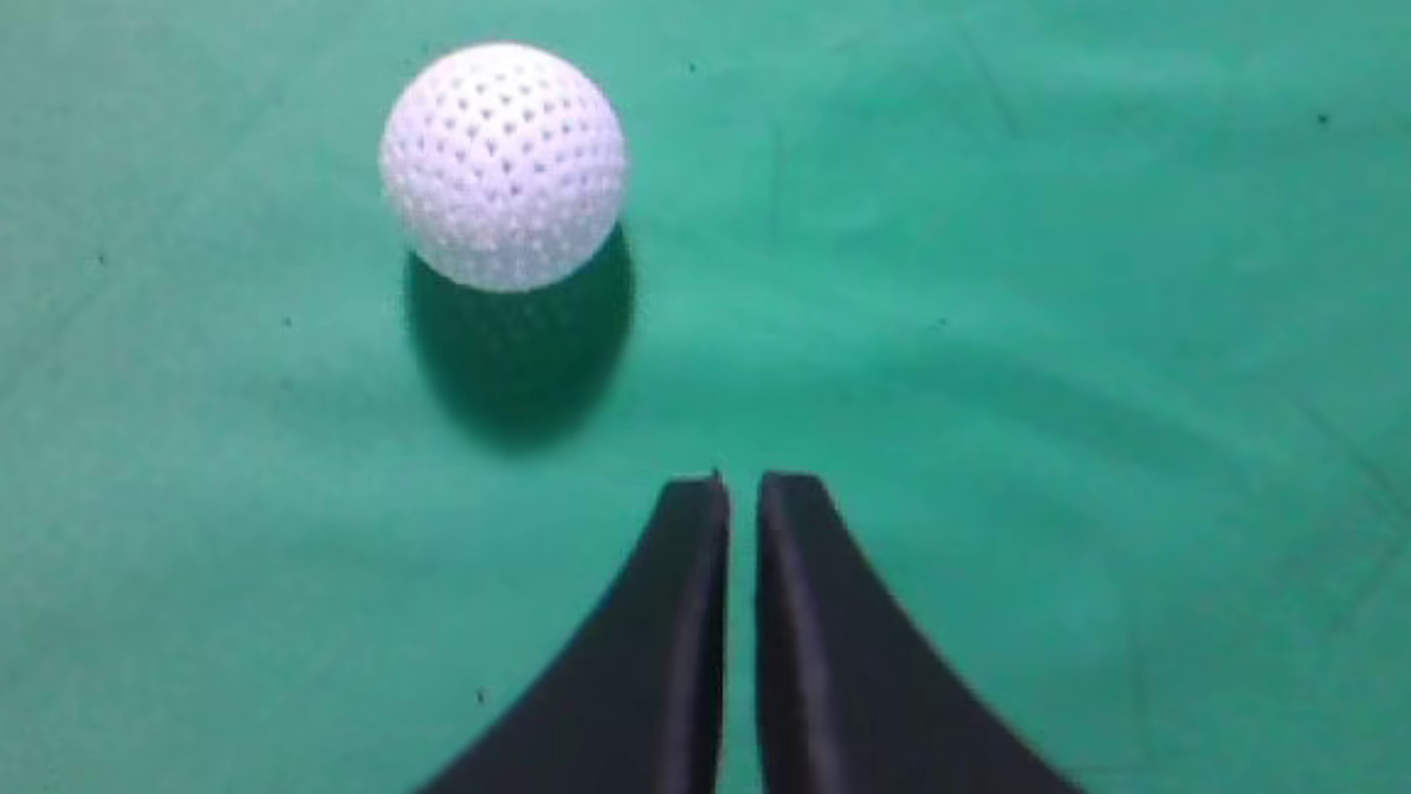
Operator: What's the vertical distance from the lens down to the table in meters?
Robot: around 0.217 m
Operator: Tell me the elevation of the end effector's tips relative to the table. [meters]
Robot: around 0.093 m
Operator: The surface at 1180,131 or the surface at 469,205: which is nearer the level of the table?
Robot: the surface at 1180,131
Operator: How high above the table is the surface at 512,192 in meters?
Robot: around 0.039 m
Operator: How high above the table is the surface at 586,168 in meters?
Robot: around 0.035 m
